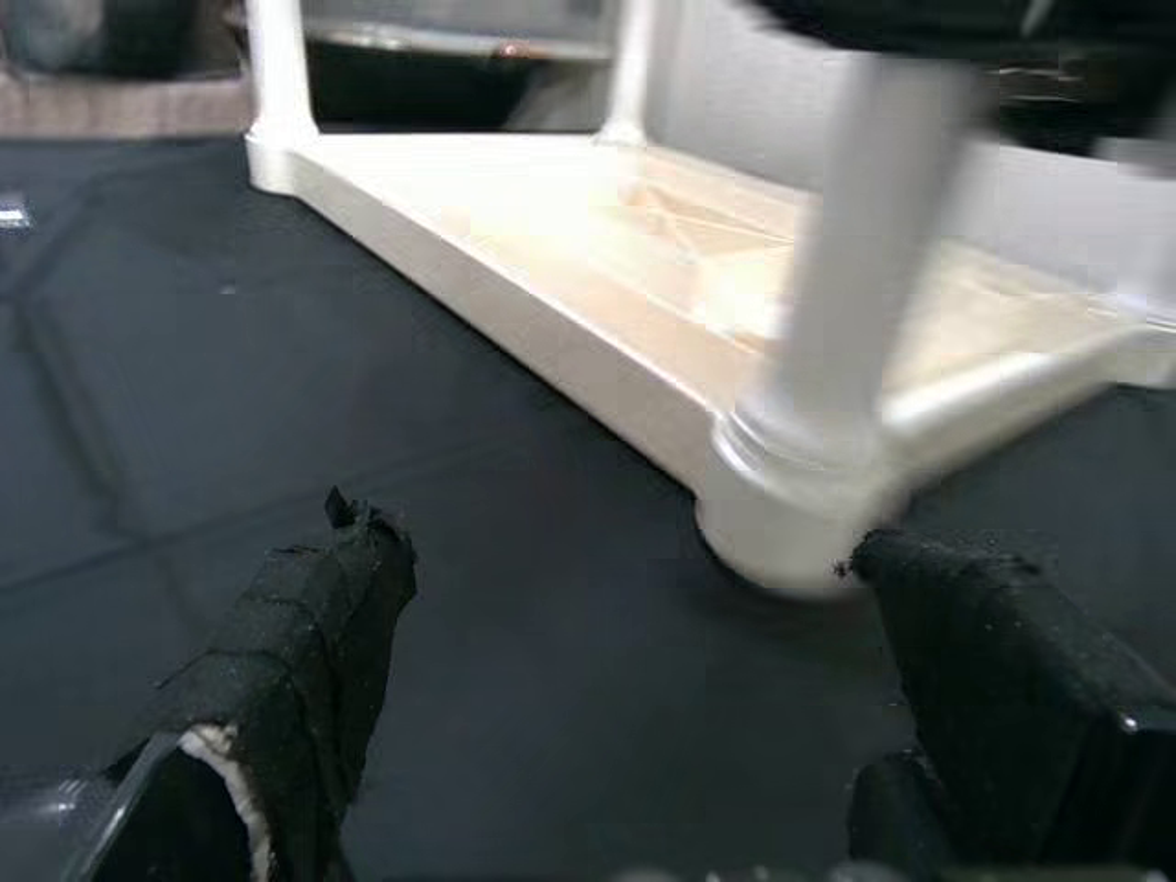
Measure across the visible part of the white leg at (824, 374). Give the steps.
Real span ≈ 13.5 cm
Edge pixels: (771, 588), (903, 60)
Apparent span = sqrt((903 - 771)^2 + (588 - 60)^2) = 544 px
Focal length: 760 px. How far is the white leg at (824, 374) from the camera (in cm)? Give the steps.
Depth = focal length * real span / apparent span = 760 * 13.5 / 544 = 18.9 cm
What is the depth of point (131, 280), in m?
0.34
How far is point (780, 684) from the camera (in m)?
0.18
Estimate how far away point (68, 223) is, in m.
0.40
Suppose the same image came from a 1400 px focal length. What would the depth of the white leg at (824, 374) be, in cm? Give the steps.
Depth = focal length * real span / apparent span = 1400 * 13.5 / 544 = 34.7 cm
